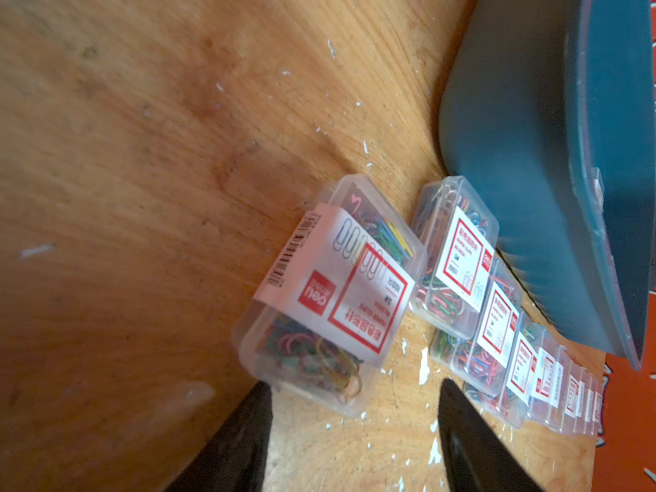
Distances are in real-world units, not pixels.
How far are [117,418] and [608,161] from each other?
0.483 meters

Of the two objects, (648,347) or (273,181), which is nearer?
(273,181)

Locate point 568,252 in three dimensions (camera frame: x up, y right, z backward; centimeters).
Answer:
(-0.3, 13.3, -14.0)

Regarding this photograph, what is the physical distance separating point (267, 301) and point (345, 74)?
93 mm

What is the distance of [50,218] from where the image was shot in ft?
0.233

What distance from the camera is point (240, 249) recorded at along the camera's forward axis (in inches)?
3.76

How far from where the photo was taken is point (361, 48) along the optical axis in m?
0.120

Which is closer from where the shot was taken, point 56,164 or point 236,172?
point 56,164

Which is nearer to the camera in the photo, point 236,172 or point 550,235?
point 236,172

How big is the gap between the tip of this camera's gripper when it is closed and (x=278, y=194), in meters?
0.071

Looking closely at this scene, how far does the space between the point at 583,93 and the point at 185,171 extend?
132 millimetres

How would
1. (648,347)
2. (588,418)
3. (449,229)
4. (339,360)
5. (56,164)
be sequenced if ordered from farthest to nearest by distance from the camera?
(648,347)
(588,418)
(449,229)
(339,360)
(56,164)

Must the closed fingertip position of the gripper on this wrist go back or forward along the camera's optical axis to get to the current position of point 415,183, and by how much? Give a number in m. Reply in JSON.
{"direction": "forward", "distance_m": 0.048}

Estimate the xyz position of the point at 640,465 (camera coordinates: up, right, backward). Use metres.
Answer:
(-0.399, 0.604, -0.484)

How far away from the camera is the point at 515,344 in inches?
6.81

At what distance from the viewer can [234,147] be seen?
0.093m

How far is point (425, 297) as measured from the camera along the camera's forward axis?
0.387 ft

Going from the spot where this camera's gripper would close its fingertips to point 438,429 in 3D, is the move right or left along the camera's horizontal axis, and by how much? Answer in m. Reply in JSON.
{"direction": "right", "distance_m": 0.023}

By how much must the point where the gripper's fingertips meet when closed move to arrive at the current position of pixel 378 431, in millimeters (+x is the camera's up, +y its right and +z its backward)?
(-39, 16, -42)

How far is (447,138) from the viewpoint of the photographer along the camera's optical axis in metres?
0.137

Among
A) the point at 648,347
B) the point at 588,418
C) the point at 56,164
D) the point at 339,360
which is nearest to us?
the point at 56,164

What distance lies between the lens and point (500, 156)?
4.58 inches

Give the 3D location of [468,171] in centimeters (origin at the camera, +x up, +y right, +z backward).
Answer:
(3.6, 7.3, -13.5)

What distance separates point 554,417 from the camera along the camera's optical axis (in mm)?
233

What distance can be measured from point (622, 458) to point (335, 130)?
0.829 metres

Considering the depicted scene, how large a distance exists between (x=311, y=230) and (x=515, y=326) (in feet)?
0.529
